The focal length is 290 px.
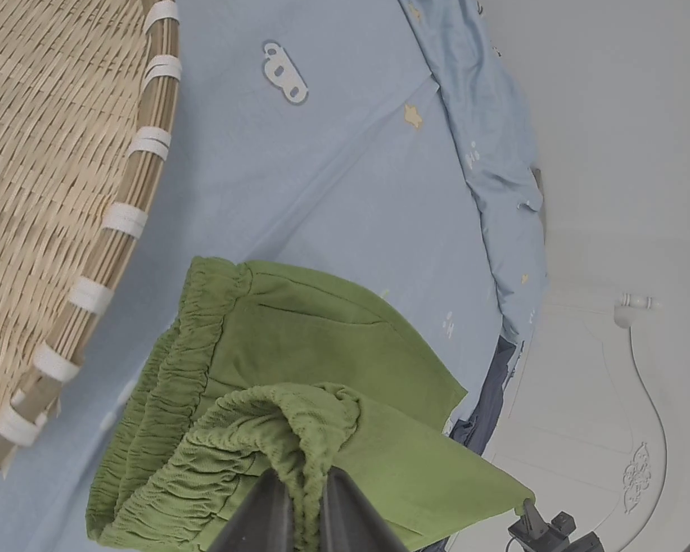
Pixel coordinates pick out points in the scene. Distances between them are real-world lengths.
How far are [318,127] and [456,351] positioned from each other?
429 mm

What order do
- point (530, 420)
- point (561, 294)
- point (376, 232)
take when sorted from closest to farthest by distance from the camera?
point (376, 232)
point (530, 420)
point (561, 294)

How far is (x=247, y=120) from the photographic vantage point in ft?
0.577

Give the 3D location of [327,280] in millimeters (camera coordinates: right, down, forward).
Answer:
(-12, 3, 196)

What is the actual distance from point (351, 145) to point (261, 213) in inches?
4.62

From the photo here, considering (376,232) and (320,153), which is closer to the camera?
(320,153)

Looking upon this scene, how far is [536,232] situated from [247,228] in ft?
2.626

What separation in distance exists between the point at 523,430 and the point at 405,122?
1068 millimetres

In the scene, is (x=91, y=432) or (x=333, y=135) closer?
(x=91, y=432)

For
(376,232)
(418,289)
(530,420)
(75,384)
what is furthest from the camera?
(530,420)

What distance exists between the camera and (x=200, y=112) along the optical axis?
0.150 meters

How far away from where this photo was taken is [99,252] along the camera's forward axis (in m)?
0.067

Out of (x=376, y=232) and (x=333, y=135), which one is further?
(x=376, y=232)

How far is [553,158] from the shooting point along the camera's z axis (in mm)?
1257

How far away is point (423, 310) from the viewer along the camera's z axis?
1.238 ft

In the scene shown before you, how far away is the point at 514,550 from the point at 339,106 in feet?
3.986

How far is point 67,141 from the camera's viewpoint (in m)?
0.089

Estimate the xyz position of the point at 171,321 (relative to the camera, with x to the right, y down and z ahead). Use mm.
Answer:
(-96, 23, 143)

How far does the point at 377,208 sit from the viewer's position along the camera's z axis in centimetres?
28.7

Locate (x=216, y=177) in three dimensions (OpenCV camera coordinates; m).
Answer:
(-0.075, -0.061, 0.161)

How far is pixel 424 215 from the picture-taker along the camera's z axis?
1.195ft

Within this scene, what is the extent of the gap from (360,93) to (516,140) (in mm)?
461

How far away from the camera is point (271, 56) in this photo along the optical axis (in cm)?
18.6
